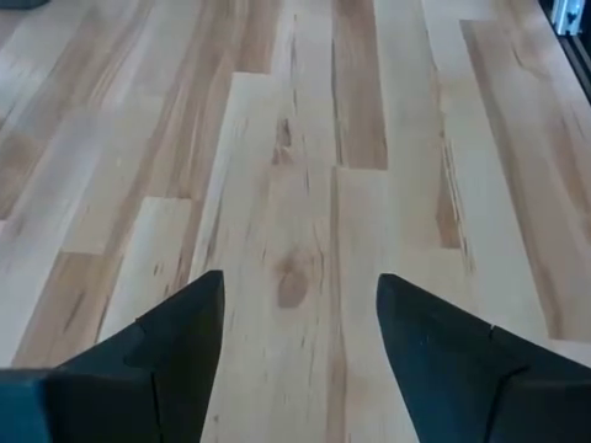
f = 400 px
the spot at (x=569, y=325) depth (from camera): 24.7 cm
the spot at (x=281, y=362) or the spot at (x=152, y=423) farther away: the spot at (x=281, y=362)
farther one between the spot at (x=493, y=343) and the spot at (x=367, y=118): the spot at (x=367, y=118)
camera range to the spot at (x=85, y=275): 24.2 cm
lens-to-spot at (x=238, y=256) distance: 25.6 cm
real distance the spot at (x=281, y=362) to the spot at (x=152, y=423): 17.6 cm
